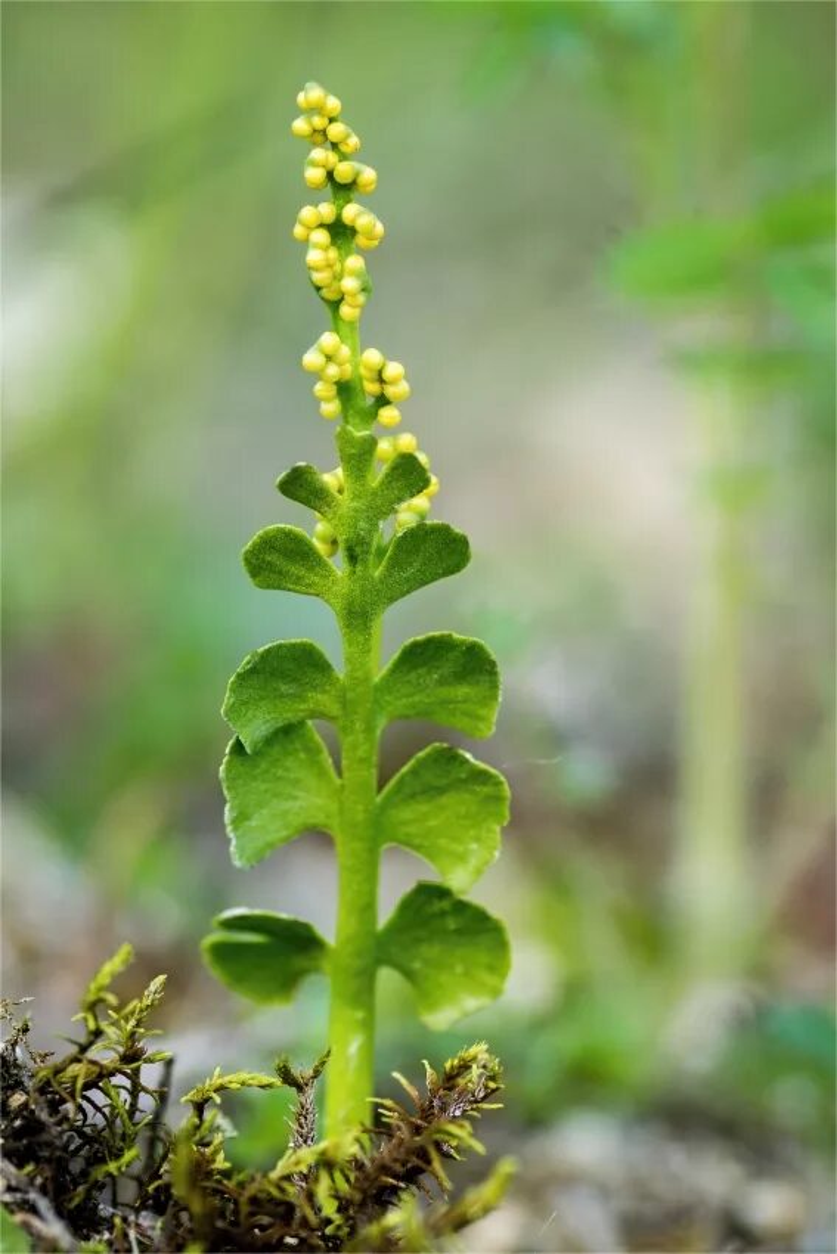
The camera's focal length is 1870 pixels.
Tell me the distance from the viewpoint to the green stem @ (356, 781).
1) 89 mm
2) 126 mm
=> 2
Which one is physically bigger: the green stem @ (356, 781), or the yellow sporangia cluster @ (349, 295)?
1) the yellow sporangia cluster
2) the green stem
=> 2
